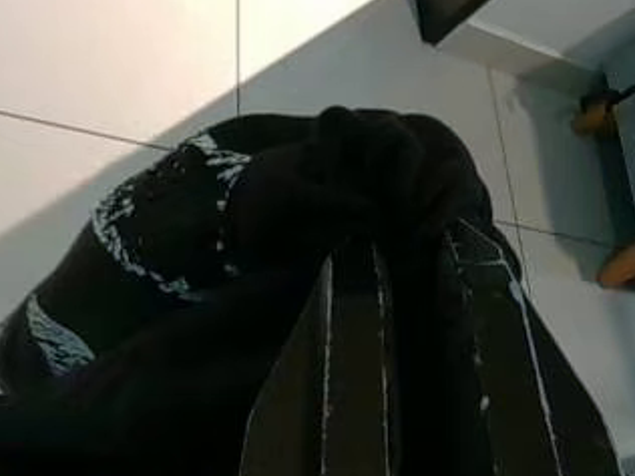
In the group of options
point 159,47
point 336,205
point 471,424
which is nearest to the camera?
point 471,424

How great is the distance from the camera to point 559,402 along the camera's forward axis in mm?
78

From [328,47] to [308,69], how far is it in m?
0.06

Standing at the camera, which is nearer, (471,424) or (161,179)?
(471,424)

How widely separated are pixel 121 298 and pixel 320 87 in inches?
41.52

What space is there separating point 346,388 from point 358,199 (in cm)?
4.0

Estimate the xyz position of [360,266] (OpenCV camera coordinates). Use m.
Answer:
(0.005, 0.003, 0.092)

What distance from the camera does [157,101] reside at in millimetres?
1035

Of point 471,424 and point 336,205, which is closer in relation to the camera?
point 471,424

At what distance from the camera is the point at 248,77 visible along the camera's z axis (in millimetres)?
1118

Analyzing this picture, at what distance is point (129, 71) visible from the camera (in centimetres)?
102.7

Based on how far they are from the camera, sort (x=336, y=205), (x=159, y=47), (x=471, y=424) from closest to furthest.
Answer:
(x=471, y=424) < (x=336, y=205) < (x=159, y=47)

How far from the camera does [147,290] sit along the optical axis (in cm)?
14.7

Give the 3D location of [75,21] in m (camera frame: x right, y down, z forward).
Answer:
(-0.301, -0.271, 1.010)

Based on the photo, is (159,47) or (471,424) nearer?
(471,424)

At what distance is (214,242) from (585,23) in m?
1.30

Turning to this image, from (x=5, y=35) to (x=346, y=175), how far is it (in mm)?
954

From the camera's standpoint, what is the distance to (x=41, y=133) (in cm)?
95.3

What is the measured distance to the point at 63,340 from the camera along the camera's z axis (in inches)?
6.69

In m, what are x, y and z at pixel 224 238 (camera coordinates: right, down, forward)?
(-0.015, 0.000, 0.131)

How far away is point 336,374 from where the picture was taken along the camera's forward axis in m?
0.08

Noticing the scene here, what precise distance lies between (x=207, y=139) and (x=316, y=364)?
82 millimetres

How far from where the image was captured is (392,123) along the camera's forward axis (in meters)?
0.12
